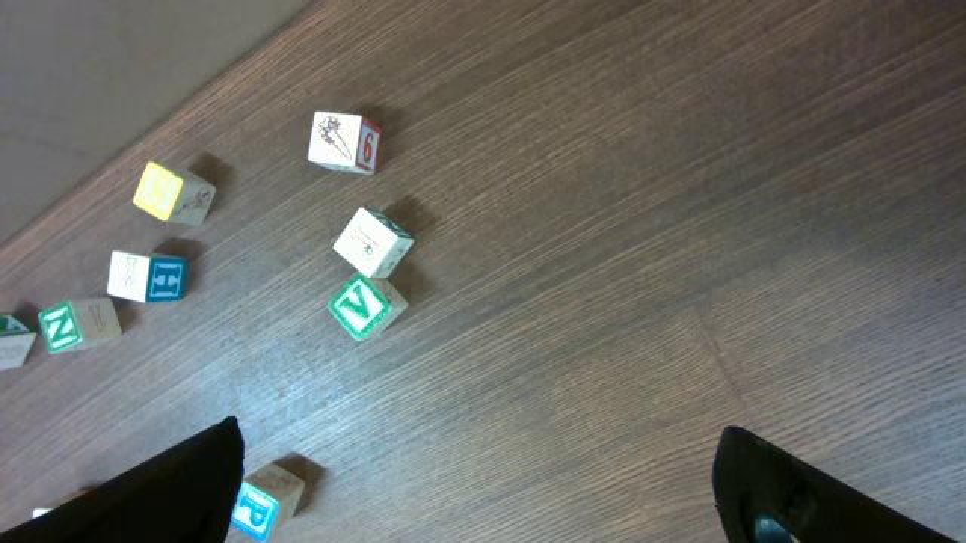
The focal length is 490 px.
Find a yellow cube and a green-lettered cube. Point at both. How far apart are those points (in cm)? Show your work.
Yellow cube: pixel (175, 195), depth ≈ 30.4 cm
Green-lettered cube: pixel (367, 303), depth ≈ 27.9 cm
Gap across the image ≈ 14.3 cm
Depth gap = 30.4 - 27.9 = 2.5 cm
Total distance = √(gap across the image² + depth gap²) = √(14.3² + 2.5²) = 14.5 cm
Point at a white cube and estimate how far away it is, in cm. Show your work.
Position in the image: (343, 144)
Edge pixels: (311, 138), (377, 147)
Size in pixels = √((377 - 311)² + (147 - 138)²) = 67 px
Physical size ≈ 3.8 cm
Distance from the camera = focal length · physical size / size in pixels = 490 · 3.8 / 67 = 27.8 cm
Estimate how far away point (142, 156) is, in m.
0.346
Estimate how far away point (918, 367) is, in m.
0.251
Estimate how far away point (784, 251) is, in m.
0.264
